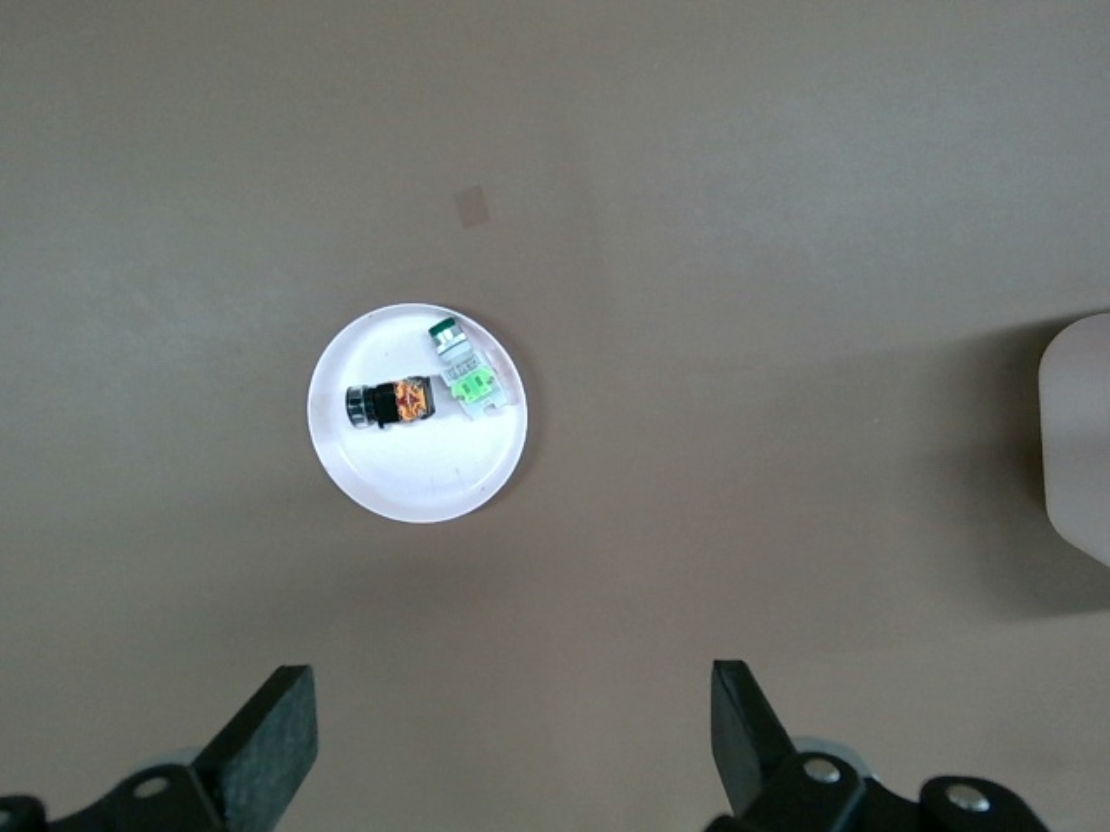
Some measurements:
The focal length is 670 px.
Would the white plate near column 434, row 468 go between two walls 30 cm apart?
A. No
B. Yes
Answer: B
